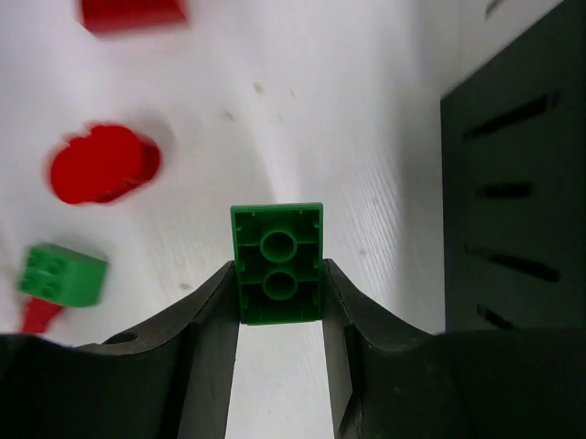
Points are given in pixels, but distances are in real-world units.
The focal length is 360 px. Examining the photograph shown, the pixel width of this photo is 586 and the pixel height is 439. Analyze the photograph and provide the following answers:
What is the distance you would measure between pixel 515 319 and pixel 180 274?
199 millimetres

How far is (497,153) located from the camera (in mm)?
164

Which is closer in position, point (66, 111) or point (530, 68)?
point (530, 68)

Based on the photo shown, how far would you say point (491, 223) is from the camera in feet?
0.568

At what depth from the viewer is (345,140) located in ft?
0.786

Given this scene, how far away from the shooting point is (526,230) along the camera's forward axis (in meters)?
0.144

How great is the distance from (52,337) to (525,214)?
303 millimetres

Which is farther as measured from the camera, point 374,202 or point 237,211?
point 374,202

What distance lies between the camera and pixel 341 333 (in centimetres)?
8.1

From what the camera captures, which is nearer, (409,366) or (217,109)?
(409,366)

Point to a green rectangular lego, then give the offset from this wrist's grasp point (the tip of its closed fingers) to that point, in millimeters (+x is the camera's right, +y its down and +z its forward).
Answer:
[277,265], offset (-1, -2, -10)

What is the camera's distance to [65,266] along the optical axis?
9.21 inches

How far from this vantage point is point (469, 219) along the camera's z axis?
198 mm

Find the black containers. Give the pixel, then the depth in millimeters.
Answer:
(517, 183), 149 millimeters

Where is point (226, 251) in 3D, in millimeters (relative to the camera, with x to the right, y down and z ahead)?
(-47, 20, 248)

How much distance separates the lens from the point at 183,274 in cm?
25.0

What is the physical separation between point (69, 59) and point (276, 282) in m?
0.225

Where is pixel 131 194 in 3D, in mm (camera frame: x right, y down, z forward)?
(-113, -19, 248)

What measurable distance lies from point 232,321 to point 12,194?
229mm
